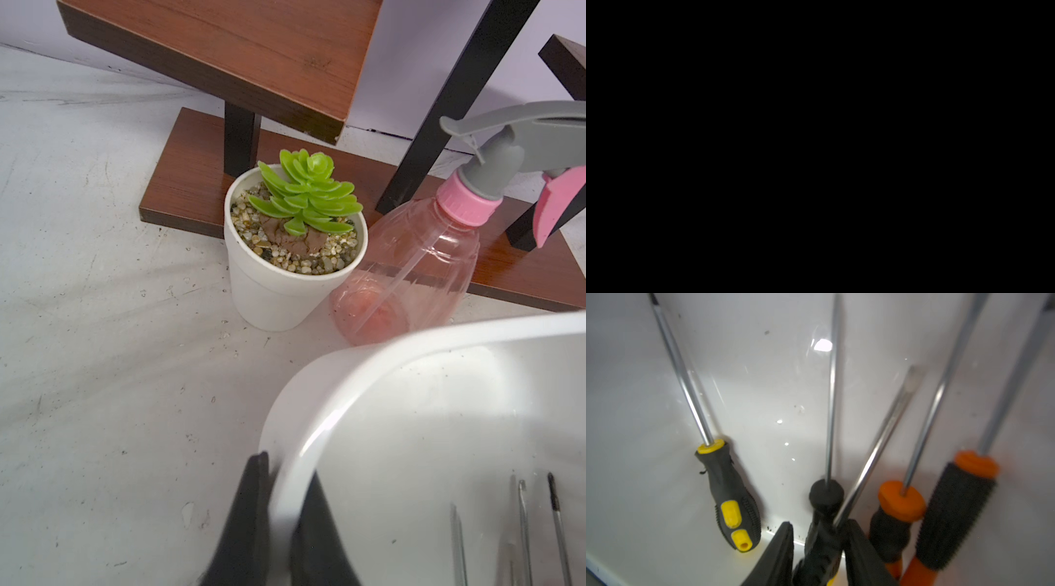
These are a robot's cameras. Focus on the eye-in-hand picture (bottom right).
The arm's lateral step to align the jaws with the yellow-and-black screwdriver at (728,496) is 57 mm left.
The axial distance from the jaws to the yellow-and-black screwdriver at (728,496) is 14 mm.
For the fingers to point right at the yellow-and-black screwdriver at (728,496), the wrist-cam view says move up.
